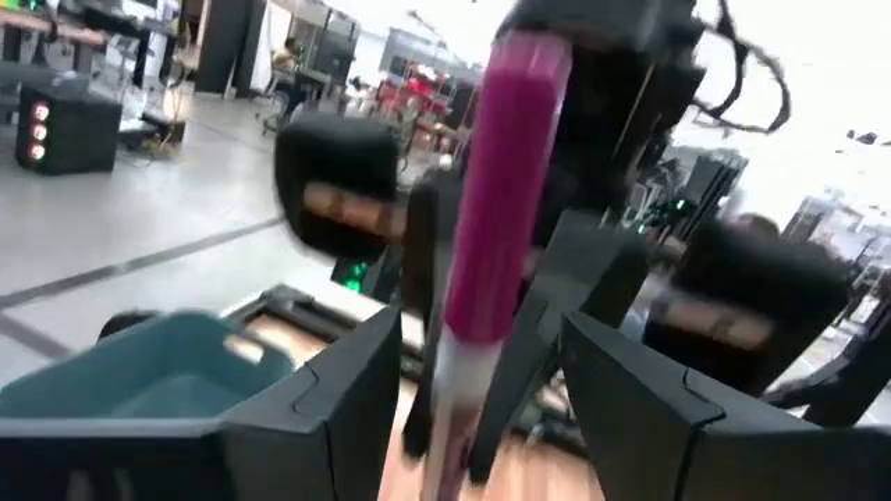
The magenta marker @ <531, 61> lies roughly 6.8 cm from the fingertips.
